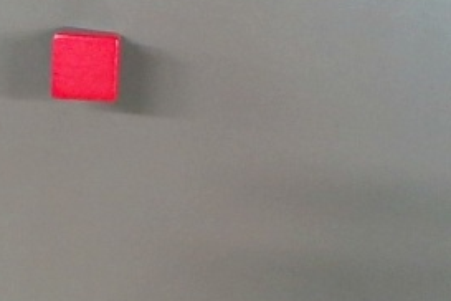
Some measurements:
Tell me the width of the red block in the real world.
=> 52 mm, roughly.
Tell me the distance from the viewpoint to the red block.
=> Estimated at 508 mm.
